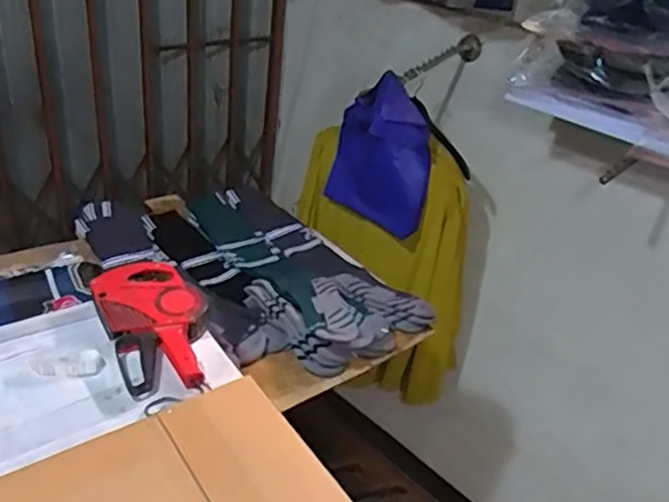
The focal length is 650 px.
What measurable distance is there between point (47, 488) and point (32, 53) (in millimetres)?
1712

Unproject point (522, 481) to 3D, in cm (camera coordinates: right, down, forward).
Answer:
(47.0, 57.9, 165.8)

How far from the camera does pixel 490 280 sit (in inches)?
68.09

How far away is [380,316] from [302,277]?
6.01 inches

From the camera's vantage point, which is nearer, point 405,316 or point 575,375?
point 405,316

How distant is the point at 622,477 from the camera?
1.53 meters

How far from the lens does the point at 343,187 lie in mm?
1610

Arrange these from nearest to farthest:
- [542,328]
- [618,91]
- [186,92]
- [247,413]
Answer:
[247,413]
[618,91]
[542,328]
[186,92]

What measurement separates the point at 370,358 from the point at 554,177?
745 millimetres

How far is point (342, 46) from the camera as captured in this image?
2.02 meters

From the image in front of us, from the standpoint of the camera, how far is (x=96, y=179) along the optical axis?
216.3 centimetres

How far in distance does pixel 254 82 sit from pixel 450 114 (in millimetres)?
844

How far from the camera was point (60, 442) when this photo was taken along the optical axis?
717 millimetres

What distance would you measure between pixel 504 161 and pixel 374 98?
41.2 centimetres

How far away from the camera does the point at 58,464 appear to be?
0.69 m

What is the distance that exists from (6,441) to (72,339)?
169 millimetres

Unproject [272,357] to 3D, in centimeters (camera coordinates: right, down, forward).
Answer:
(-9.9, 17.1, 103.9)

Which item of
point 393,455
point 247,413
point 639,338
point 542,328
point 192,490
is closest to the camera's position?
point 192,490

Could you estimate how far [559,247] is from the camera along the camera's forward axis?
158.5 centimetres

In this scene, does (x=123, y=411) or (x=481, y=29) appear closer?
(x=123, y=411)

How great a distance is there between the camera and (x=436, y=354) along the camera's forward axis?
1704 millimetres

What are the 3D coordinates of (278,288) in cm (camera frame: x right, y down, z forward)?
(-9.4, 6.2, 108.6)

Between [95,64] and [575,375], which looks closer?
[575,375]
